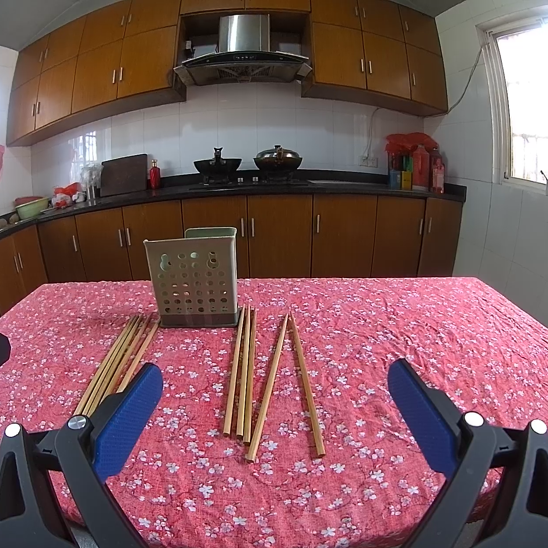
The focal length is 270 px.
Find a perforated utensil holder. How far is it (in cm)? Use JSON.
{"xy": [192, 270], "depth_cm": 38.5}
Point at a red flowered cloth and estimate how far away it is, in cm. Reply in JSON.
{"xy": [187, 487], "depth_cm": 18.0}
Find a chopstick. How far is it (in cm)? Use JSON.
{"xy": [297, 342], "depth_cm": 38.3}
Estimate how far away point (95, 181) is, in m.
1.743
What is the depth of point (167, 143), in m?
1.811
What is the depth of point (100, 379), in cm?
28.7
